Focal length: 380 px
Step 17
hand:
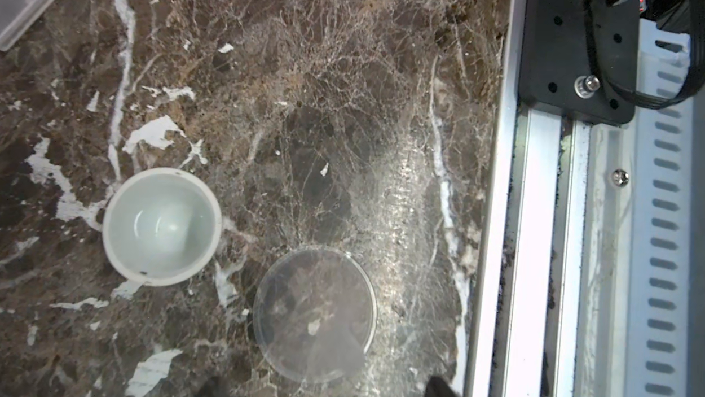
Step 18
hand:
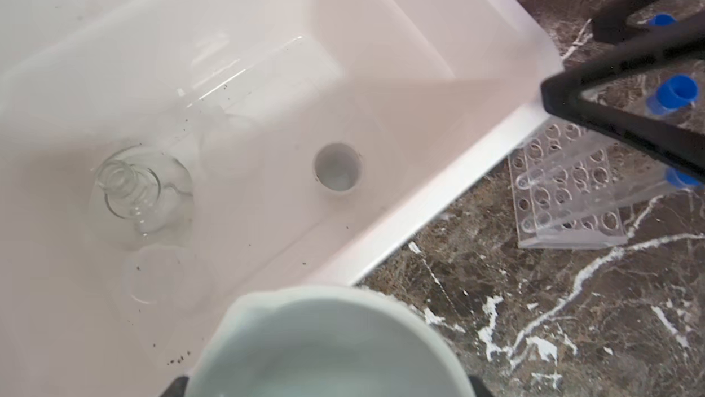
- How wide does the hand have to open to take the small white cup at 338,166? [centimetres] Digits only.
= 4.6
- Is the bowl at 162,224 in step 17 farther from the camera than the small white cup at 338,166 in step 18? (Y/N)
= N
